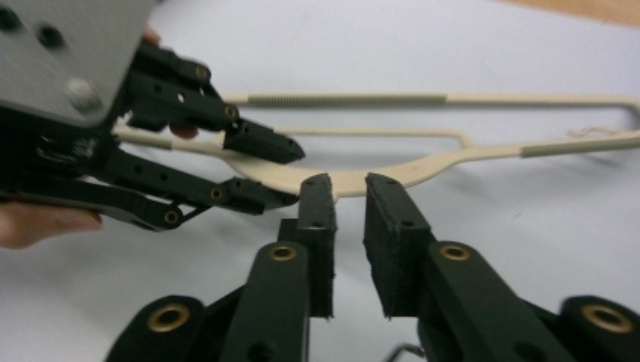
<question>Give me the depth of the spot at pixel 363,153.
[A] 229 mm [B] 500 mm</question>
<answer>A</answer>
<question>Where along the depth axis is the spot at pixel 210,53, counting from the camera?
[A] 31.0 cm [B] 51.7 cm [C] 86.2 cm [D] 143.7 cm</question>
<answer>A</answer>
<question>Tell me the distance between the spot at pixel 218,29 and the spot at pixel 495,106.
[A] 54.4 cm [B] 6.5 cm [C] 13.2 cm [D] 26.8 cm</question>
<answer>D</answer>
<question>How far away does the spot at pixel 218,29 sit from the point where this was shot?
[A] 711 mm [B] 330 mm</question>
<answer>B</answer>
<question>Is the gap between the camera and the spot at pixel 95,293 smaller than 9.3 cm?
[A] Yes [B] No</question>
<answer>B</answer>
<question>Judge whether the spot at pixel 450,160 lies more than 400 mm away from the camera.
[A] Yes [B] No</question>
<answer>B</answer>
